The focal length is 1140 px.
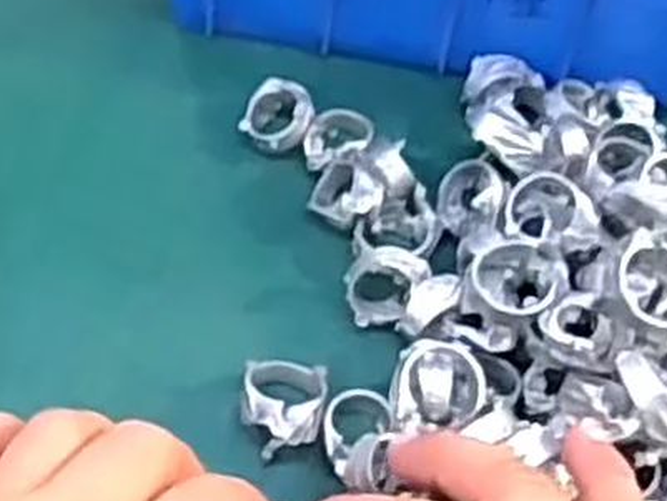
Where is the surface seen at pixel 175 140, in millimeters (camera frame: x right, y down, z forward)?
(-59, -41, 422)

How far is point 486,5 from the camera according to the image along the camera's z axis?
0.42 metres

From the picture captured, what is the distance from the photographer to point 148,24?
461 mm

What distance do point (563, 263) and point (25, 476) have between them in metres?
0.18

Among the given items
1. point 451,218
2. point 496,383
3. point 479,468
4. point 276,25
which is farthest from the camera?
point 276,25

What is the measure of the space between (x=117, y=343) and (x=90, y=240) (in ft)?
0.14

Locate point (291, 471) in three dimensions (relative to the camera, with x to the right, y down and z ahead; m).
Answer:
(-0.013, 0.066, 0.342)

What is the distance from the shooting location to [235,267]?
15.30 inches

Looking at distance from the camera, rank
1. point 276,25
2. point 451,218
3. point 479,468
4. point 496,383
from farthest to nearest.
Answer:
point 276,25
point 451,218
point 496,383
point 479,468

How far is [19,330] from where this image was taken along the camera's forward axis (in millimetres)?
365

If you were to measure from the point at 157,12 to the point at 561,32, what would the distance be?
0.530ft

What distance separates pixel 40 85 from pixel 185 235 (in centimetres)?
9.5

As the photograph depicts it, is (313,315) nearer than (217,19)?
Yes

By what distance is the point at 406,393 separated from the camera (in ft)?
1.09

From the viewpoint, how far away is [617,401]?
330 millimetres

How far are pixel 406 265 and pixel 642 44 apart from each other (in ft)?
0.44

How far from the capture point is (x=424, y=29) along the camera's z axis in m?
0.44

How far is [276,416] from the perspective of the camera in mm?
334

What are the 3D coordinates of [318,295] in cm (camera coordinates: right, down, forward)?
(-0.5, 1.5, 38.1)

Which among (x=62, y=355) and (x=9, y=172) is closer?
(x=62, y=355)

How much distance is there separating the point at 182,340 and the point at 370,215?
76 millimetres

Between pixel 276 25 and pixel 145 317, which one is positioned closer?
pixel 145 317

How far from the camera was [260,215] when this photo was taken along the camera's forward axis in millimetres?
402
